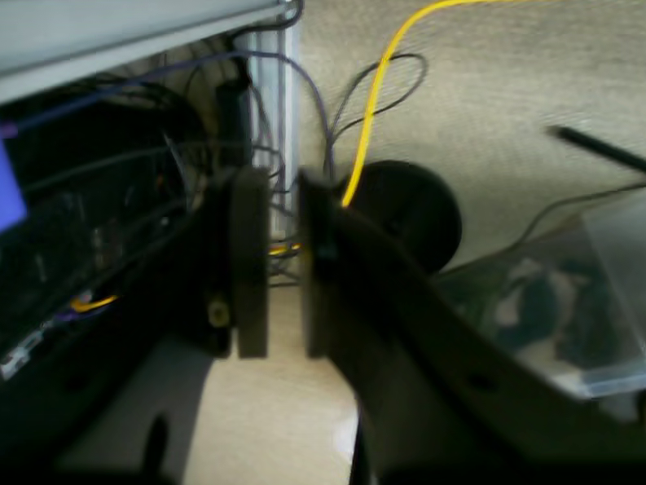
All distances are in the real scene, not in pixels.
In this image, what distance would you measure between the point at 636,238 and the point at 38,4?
62.7 cm

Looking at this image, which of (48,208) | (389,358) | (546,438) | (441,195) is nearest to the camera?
(546,438)

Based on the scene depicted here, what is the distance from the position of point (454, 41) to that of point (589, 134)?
0.658ft

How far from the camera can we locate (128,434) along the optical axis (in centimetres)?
6.0

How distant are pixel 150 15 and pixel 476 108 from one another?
43.5cm

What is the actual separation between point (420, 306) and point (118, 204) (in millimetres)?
588

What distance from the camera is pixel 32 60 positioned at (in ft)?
0.63

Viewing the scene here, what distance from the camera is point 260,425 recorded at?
103.8 centimetres

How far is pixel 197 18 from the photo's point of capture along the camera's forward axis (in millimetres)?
325

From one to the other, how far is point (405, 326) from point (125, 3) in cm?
26.5

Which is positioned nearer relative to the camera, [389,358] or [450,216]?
[389,358]

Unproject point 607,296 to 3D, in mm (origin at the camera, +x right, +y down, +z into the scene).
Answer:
(305, 57, 517)

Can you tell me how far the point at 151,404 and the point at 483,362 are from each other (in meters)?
0.05

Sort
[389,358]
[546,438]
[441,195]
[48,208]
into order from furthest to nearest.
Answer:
[441,195], [48,208], [389,358], [546,438]

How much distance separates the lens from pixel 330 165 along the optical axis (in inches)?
26.11

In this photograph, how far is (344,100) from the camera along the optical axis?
60.8 centimetres

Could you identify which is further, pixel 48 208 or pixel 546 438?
pixel 48 208

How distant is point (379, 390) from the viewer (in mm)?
80

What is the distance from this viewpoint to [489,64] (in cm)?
55.2

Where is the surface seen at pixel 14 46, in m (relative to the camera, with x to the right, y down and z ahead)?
(-0.138, -0.087, 0.182)

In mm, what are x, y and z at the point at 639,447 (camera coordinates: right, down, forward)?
(34, 22, 52)

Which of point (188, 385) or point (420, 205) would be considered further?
point (420, 205)

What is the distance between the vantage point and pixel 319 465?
105.4cm
